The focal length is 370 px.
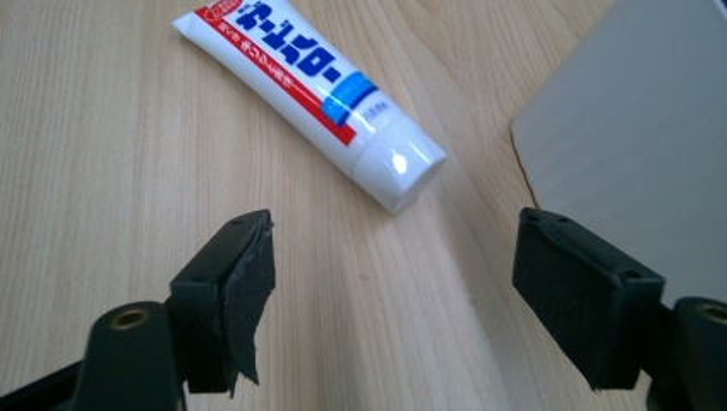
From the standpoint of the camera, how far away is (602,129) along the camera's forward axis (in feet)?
0.491

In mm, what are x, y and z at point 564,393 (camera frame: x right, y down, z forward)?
(94, 87, 172)

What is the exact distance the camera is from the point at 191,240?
167 millimetres

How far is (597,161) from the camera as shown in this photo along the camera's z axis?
155 mm

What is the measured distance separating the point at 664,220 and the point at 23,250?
0.249 metres

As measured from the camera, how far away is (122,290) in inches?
6.10

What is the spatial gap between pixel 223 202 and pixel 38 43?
127 millimetres

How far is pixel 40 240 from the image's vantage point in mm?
156

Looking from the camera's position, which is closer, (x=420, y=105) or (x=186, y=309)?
(x=186, y=309)

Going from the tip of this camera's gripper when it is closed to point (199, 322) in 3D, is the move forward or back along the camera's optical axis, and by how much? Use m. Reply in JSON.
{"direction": "back", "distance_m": 0.048}

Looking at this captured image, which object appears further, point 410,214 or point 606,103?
point 410,214

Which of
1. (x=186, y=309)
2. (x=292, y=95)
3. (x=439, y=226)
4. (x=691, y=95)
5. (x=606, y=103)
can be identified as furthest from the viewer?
(x=439, y=226)

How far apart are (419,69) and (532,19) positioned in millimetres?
102

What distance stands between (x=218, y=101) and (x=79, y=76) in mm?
67

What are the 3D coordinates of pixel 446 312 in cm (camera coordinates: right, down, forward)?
(3.9, 5.1, 17.6)

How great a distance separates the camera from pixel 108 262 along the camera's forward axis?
15.8 centimetres

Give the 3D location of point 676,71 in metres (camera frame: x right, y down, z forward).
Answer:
(0.101, -0.043, 0.119)

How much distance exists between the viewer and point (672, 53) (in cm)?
11.9

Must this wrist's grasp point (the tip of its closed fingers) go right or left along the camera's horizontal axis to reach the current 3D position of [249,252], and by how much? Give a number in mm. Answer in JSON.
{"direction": "left", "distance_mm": 32}

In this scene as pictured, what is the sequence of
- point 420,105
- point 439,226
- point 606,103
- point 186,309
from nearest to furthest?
1. point 186,309
2. point 606,103
3. point 439,226
4. point 420,105

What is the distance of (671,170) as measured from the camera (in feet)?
0.414

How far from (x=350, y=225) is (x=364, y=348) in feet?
0.186

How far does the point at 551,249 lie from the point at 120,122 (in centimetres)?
19.3

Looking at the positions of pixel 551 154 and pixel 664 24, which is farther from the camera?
pixel 551 154

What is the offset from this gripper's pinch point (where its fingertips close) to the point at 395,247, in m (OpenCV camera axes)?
(0.007, 0.014, 0.070)

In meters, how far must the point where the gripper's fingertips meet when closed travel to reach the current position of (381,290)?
0.070

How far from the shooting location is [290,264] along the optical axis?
0.560 ft
